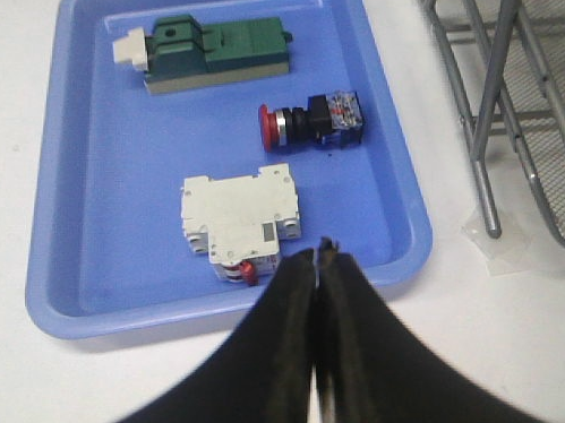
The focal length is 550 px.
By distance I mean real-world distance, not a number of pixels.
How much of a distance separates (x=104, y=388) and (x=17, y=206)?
15.7 cm

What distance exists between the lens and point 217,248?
359mm

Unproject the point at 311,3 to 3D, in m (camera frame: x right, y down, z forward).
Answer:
(0.027, -0.192, 0.501)

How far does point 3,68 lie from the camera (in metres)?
0.492

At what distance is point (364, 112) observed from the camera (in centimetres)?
42.9

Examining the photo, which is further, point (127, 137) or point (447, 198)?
point (127, 137)

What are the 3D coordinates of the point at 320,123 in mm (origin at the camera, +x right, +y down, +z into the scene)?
(28, -65, 404)

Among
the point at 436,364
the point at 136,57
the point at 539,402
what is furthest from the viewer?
the point at 136,57

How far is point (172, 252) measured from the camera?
39.8cm

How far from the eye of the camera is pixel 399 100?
17.73 inches

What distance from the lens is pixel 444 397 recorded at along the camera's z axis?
69 millimetres

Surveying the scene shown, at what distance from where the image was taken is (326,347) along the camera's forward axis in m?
0.098

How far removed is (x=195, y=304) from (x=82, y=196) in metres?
0.133

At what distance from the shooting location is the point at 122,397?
0.363 metres

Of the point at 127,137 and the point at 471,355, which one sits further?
the point at 127,137

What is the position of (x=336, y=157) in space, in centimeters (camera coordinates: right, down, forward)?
(4.2, -4.1, 42.3)

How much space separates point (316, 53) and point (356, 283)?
0.398m

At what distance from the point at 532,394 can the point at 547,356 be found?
0.026 meters

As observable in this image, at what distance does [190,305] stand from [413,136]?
0.704ft

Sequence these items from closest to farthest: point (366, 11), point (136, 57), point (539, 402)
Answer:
point (539, 402) → point (136, 57) → point (366, 11)

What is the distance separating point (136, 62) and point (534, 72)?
290 millimetres

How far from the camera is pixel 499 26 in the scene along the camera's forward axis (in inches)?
12.41

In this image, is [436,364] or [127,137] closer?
[436,364]
